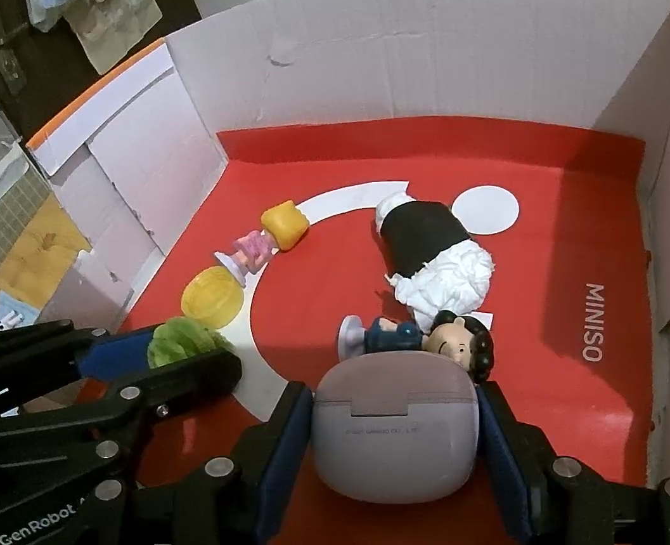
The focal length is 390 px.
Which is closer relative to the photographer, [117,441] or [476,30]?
[117,441]

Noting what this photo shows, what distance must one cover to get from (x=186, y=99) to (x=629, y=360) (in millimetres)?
278

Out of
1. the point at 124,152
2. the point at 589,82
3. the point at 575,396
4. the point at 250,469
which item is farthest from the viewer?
the point at 124,152

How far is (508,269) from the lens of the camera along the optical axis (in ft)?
0.49

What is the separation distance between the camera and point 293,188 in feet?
0.74

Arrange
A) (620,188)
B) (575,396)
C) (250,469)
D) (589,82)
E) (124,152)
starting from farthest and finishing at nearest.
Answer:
(124,152) > (620,188) > (589,82) > (575,396) > (250,469)

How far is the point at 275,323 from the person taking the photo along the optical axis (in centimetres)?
17.0

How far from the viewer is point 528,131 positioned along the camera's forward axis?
0.538 ft

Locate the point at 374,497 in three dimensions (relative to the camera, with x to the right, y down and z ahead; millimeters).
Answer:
(9, 62, 95)

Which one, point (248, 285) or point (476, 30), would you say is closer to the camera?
point (476, 30)

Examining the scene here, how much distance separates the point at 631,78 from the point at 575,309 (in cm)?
10.4

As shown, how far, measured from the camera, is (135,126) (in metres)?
0.20

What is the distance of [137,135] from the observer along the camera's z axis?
20.2 centimetres

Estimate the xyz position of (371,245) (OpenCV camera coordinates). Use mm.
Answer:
(17, -13, 181)

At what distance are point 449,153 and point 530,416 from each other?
0.14 metres

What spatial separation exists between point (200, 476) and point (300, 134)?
19.6 cm

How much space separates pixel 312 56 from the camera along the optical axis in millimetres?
184

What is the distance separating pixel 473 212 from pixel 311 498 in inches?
5.48

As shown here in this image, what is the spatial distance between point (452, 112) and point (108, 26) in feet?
4.14

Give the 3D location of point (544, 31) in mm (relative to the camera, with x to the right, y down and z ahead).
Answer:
(83, -103, 124)

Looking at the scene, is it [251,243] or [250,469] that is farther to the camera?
[251,243]

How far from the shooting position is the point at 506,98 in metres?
0.16

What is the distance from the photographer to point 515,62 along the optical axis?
142 millimetres
